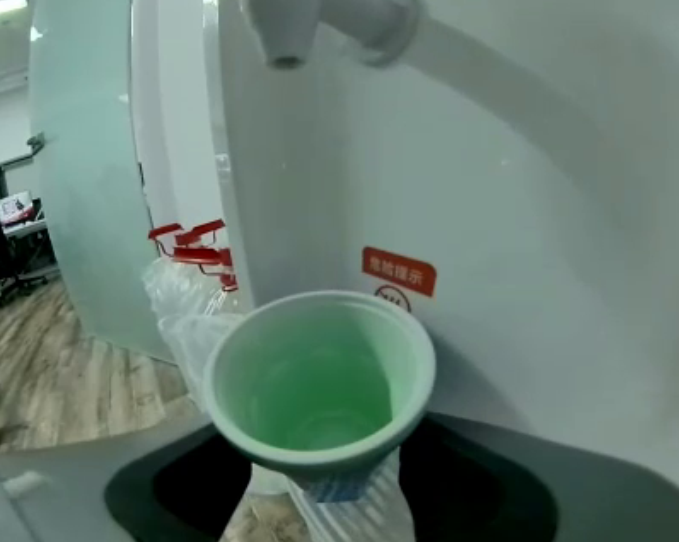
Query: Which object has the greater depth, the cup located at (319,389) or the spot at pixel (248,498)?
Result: spot at pixel (248,498)
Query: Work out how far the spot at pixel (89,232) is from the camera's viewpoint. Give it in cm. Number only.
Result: 75.6
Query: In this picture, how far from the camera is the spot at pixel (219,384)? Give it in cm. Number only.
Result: 7.2
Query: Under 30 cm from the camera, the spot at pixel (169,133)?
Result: No
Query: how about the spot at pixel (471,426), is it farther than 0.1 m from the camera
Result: No
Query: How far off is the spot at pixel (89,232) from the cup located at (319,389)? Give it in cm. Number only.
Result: 119.1
